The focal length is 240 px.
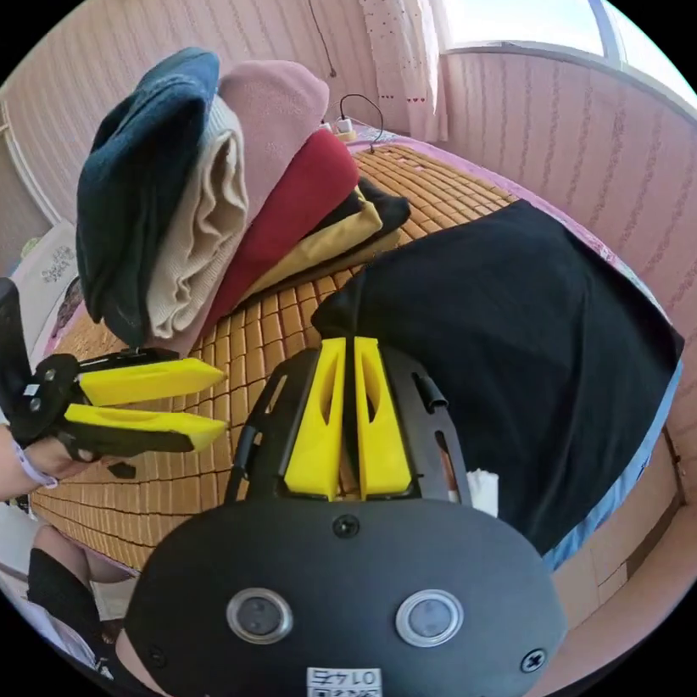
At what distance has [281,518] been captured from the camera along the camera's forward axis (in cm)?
4.6

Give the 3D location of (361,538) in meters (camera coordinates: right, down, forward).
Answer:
(0.003, 0.041, 0.043)

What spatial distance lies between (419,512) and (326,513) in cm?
2.1

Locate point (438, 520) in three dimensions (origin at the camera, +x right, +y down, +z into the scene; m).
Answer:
(0.021, 0.040, 0.044)

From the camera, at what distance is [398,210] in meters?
0.271

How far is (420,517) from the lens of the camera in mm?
45

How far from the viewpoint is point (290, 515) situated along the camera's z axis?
0.152 ft

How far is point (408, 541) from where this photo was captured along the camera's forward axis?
0.135ft

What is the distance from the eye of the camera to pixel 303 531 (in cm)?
4.4

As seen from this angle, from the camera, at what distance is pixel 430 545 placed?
4.0cm

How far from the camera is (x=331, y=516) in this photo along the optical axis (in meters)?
0.046

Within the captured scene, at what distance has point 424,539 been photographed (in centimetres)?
4.1

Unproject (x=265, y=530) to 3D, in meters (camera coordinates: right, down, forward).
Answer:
(-0.018, 0.042, 0.043)
